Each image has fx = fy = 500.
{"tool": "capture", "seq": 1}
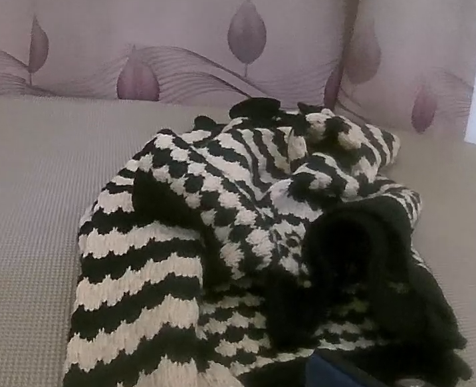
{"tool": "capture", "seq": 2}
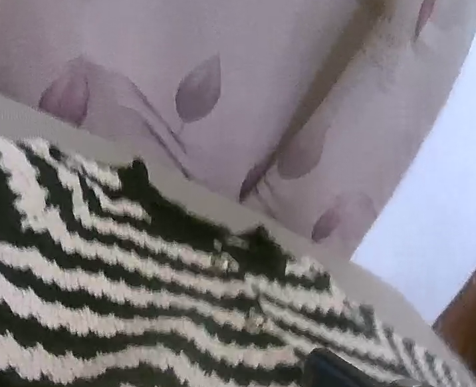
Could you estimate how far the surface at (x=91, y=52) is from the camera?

51.9 centimetres.

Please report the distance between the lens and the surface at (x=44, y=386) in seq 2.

17.4 centimetres.

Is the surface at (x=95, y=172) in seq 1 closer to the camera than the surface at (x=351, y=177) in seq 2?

Yes.

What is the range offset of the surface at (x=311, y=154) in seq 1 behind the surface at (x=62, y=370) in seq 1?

18.7 centimetres.

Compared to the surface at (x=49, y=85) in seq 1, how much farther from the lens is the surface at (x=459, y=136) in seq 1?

16.6 centimetres.

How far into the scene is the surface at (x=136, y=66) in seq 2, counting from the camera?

55.1 centimetres.

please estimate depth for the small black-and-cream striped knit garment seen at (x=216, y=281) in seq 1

28.7 centimetres.

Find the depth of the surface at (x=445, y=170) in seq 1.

61.4 centimetres.

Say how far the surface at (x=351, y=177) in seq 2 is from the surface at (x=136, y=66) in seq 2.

37.1 centimetres.

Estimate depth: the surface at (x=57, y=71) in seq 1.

59.5 centimetres.

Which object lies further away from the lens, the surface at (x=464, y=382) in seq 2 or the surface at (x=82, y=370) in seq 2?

The surface at (x=464, y=382) in seq 2.

